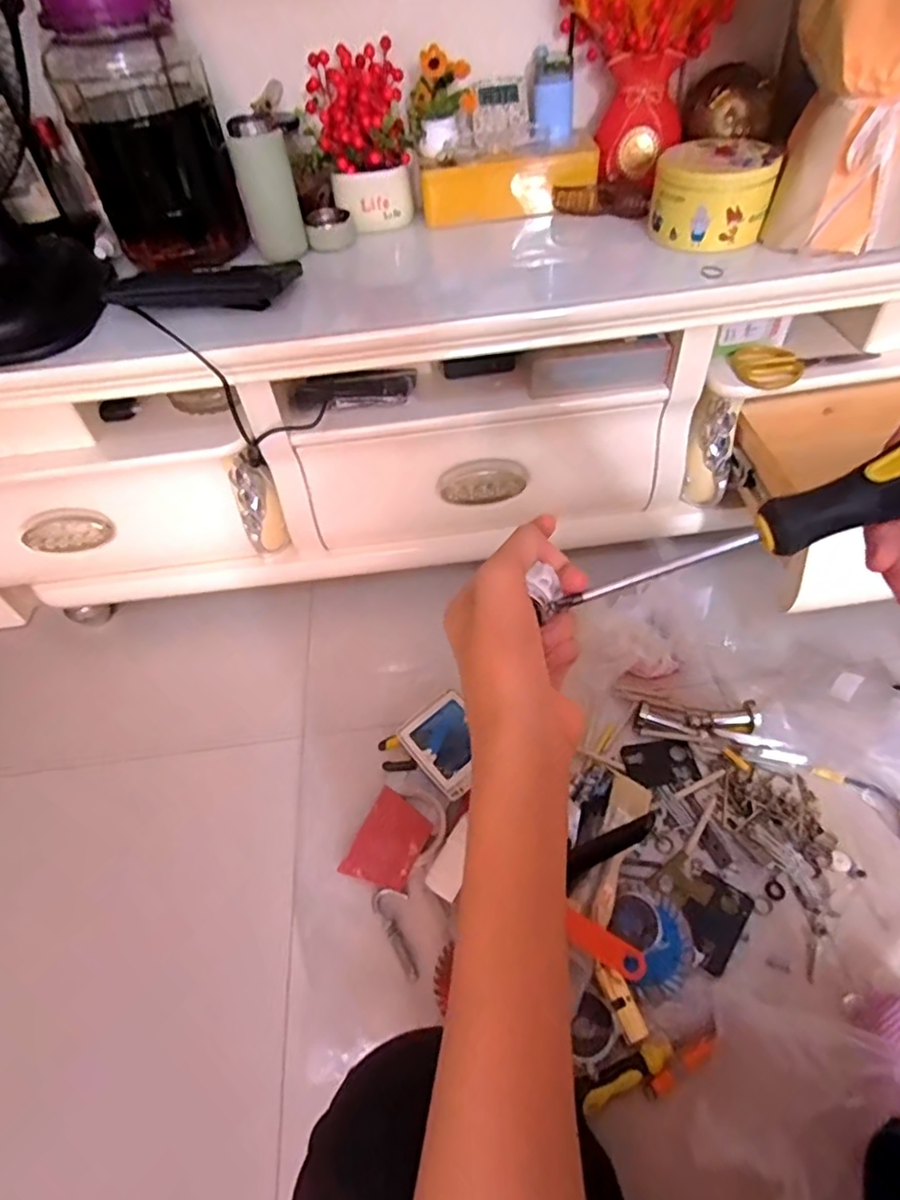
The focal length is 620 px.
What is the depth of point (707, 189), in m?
0.68
